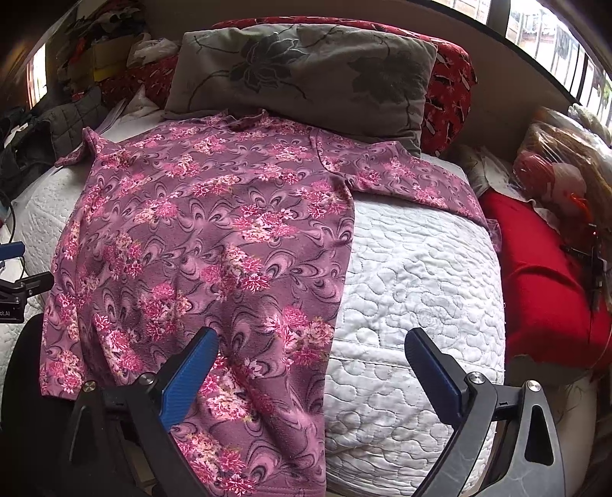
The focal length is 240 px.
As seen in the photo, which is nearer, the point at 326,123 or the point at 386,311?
the point at 386,311

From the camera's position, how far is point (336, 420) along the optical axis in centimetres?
17.3

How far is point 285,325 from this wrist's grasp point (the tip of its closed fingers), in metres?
0.071

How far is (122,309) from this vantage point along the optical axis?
0.603 ft

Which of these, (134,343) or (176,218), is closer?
(134,343)

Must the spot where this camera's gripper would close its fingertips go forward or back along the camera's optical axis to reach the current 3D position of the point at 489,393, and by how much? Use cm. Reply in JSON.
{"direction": "back", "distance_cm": 7.6}

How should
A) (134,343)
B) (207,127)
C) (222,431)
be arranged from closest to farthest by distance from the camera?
(222,431), (134,343), (207,127)

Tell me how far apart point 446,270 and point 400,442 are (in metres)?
0.202

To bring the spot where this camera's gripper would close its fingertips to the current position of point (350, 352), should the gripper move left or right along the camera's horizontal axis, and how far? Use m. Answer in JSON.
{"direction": "right", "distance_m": 0.035}

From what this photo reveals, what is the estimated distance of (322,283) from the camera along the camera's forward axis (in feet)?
0.739

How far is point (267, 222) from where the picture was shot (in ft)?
0.862

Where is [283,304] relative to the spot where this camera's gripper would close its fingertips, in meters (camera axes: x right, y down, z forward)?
(-0.023, 0.001, 0.073)

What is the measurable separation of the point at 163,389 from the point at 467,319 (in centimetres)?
27.9

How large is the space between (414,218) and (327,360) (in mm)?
224

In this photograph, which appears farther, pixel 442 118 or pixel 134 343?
pixel 442 118

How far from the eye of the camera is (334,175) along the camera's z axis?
1.075 feet

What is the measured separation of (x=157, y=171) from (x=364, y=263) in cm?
33.1

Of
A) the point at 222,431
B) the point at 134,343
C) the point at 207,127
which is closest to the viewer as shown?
the point at 222,431

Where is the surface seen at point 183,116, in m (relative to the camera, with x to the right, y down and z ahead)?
(-0.297, -0.339, 0.421)

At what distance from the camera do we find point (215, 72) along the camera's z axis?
353 millimetres

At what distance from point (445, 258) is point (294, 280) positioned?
0.636 feet

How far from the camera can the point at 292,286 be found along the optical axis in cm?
21.5

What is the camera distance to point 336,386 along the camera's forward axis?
7.12 inches

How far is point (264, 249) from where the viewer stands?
0.759ft

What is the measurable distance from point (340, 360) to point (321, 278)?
8.0 cm

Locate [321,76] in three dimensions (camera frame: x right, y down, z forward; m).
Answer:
(0.022, -0.344, 0.341)

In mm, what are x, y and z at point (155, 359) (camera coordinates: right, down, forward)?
(-145, 93, 173)
